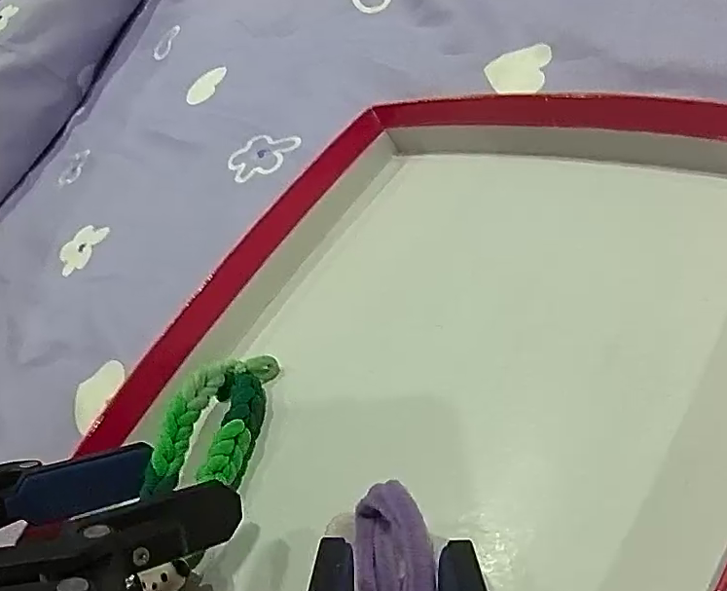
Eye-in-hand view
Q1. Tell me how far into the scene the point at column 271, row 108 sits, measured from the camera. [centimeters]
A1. 35.7 cm

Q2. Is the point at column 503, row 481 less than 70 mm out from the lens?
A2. No

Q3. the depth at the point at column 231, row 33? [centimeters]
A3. 45.4 cm

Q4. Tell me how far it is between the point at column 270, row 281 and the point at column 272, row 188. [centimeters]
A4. 6.5 cm

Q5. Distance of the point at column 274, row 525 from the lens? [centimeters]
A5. 17.5 cm

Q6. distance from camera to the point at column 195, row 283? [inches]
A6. 11.0 in

